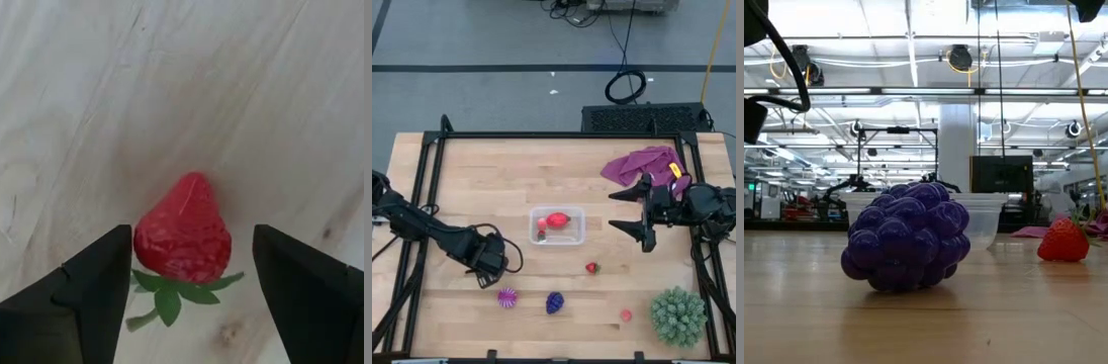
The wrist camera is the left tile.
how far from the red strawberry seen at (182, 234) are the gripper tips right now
I'd put it at 1.4 cm.
